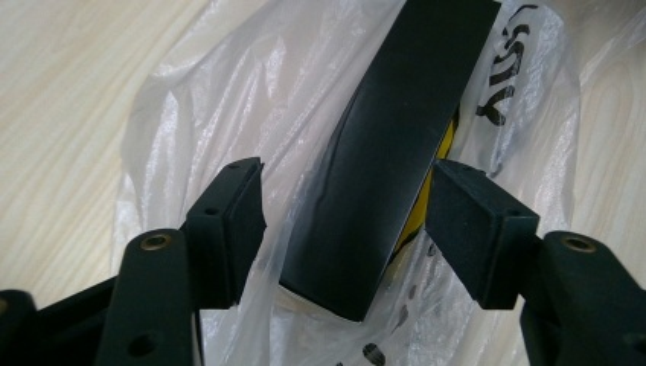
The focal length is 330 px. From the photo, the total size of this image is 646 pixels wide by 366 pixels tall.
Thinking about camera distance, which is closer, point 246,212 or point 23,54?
point 246,212

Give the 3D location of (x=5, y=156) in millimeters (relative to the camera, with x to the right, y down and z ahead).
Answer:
(-211, -18, 218)

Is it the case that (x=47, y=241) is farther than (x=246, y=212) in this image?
Yes

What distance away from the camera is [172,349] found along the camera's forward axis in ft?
0.155

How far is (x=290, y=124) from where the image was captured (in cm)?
21.8

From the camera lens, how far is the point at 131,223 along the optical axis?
0.663 feet

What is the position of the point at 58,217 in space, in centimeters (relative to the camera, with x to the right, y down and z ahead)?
(-16.4, 2.1, 20.4)

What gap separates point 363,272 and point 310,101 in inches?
4.87

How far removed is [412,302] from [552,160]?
130 millimetres

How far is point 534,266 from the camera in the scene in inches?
2.87

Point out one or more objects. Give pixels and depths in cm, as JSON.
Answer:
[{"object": "box", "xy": [396, 144], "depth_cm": 15.8}]

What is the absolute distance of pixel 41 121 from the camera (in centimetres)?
22.7

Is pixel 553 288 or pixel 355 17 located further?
pixel 355 17

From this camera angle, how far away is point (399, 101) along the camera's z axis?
0.539 ft

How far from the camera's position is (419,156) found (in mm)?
156

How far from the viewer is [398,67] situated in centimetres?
17.0

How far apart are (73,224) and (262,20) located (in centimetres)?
18.7

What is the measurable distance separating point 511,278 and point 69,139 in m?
0.265
